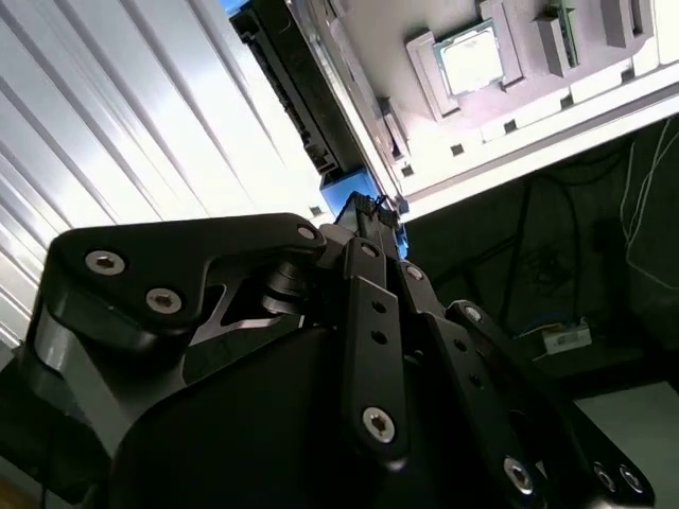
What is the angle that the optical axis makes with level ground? 57 deg
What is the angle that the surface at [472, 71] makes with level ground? 2 deg
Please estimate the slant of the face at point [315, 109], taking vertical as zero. 89 deg
